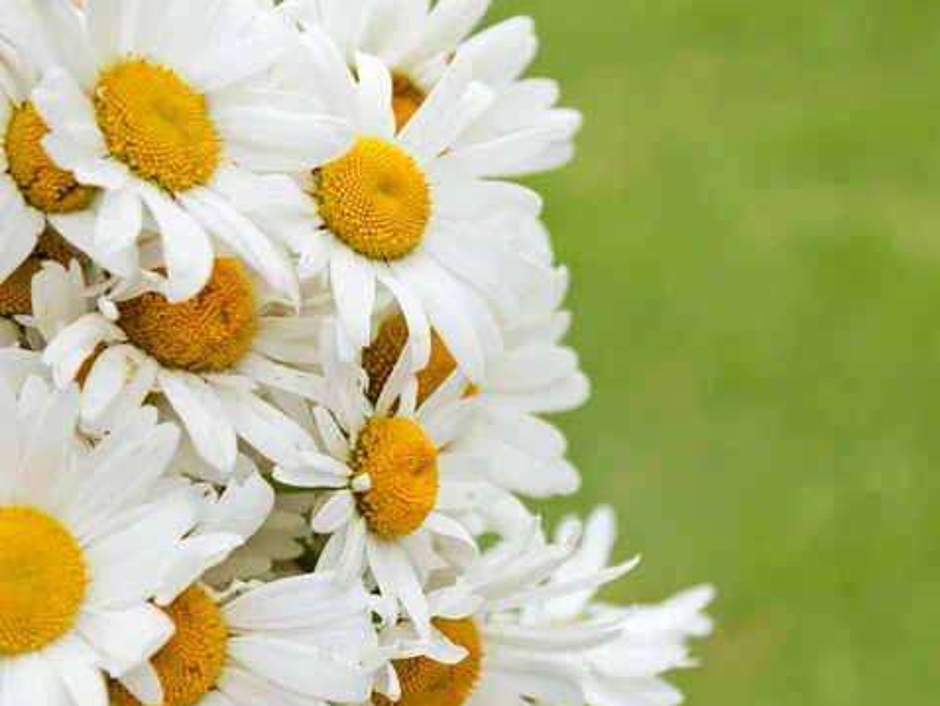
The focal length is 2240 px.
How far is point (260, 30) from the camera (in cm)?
32.2
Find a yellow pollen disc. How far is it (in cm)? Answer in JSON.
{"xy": [195, 323], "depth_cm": 32.2}
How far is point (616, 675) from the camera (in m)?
0.39
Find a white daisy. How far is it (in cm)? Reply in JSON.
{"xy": [406, 209], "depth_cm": 33.9}
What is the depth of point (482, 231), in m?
0.35
